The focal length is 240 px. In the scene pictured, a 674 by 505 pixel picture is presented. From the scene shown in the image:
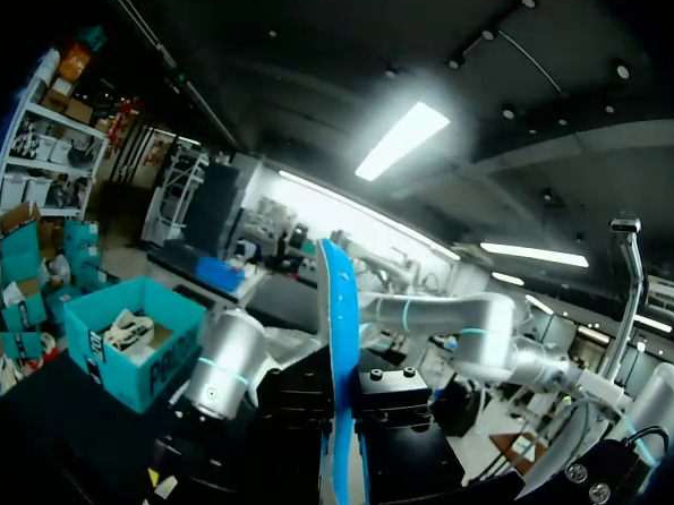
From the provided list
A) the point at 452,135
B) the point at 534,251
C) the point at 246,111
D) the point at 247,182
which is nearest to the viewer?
the point at 452,135

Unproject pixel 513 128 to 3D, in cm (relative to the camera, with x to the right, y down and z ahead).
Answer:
(176.3, -128.2, 167.8)

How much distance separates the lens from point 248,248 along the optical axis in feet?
9.89

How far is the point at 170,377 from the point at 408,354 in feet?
6.76

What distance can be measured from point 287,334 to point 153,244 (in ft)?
11.45

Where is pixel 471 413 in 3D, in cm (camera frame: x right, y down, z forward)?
(128.0, 152.0, 161.8)

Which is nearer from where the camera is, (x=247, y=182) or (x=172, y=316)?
(x=172, y=316)

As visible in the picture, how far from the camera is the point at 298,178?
4.71 meters

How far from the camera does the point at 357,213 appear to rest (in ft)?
16.34

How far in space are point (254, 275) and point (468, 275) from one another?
4.84 metres

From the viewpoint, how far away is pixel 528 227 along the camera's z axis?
118.78 inches

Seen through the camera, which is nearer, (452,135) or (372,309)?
(372,309)

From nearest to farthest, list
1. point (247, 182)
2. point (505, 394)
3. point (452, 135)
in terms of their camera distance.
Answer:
point (452, 135)
point (505, 394)
point (247, 182)

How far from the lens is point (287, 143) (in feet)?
14.99

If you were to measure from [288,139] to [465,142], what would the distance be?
3.36 metres

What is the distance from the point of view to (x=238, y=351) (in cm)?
36.3

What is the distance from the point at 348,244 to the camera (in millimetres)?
1616

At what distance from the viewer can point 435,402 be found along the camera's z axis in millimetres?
1746

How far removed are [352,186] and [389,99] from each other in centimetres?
250.8

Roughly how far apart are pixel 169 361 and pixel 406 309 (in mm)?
638

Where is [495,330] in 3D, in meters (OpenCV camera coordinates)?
(0.312, 0.150, 0.378)

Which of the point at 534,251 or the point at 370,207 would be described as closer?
the point at 534,251

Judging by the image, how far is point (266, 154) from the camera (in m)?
4.65
